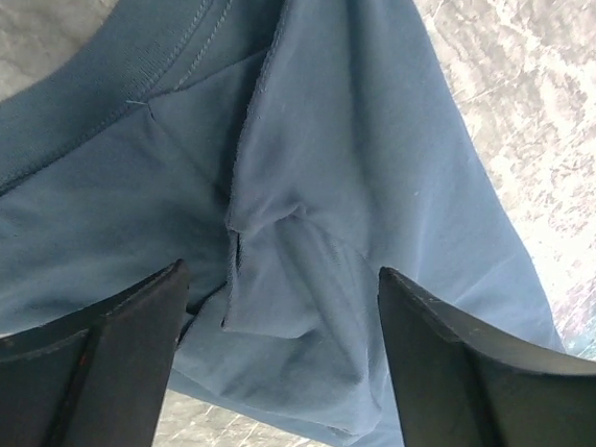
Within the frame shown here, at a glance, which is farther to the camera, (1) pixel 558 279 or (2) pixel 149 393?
(1) pixel 558 279

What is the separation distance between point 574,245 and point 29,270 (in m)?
0.42

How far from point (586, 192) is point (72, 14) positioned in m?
0.38

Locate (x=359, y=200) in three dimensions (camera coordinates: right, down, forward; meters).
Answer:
(0.030, -0.011, 0.201)

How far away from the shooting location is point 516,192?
29.1cm

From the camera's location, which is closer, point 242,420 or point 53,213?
point 53,213

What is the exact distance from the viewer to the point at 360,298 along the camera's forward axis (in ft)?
0.75

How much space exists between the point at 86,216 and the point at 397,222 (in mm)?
141

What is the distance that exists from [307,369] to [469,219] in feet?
0.42

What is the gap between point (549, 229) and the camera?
0.34 m

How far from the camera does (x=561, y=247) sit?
36.5 cm

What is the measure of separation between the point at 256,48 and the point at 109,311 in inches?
4.45

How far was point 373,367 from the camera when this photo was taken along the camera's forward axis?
0.26 metres

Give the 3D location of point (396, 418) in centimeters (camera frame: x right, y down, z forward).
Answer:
(8.9, 17.6, 36.5)

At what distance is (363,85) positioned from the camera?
0.17 metres

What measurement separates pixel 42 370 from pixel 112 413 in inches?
1.23

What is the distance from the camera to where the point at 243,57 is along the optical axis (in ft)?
0.52

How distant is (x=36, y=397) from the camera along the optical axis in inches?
2.57

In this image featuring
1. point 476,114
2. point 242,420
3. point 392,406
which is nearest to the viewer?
point 476,114

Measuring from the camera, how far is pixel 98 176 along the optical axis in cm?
14.6

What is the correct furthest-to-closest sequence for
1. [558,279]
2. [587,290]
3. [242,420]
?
[587,290] → [558,279] → [242,420]

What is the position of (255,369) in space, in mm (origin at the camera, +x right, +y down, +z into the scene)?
(-24, 81, 225)

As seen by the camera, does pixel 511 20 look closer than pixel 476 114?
Yes
